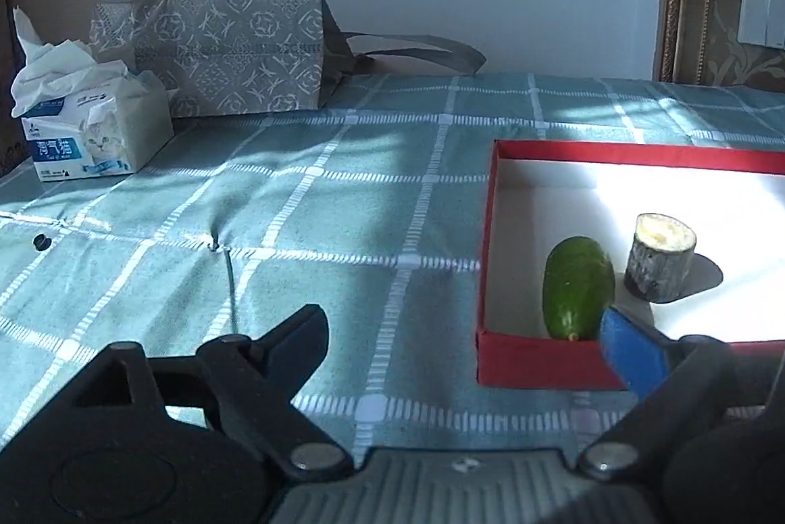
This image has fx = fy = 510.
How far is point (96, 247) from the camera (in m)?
0.277
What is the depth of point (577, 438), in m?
0.180
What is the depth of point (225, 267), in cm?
26.9
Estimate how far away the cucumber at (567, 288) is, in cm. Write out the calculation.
Actual size ≈ 3.1 cm
Opposite edges: (542, 288), (614, 288)
Size in the image = 614 − 542 = 72 px
Depth = focal length × actual size / size in the image = 510 × 3.1 / 72 = 22.0 cm
